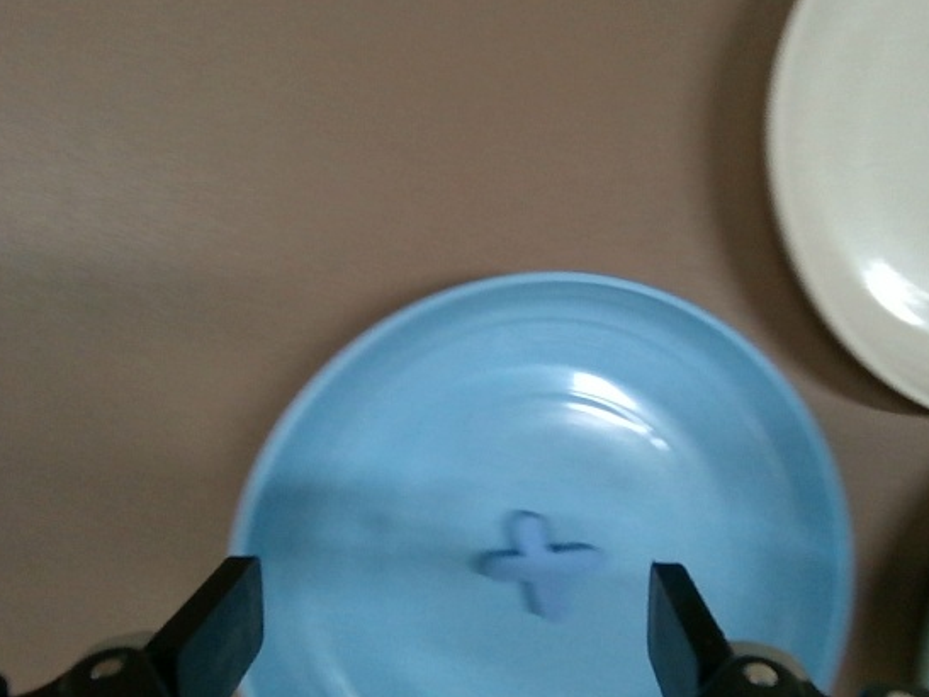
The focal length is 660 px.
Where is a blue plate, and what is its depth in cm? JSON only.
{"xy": [464, 502], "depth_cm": 22.2}
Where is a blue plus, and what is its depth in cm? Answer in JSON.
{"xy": [539, 565], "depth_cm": 21.9}
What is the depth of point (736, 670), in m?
0.106
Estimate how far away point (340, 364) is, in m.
0.194
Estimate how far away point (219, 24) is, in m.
0.213
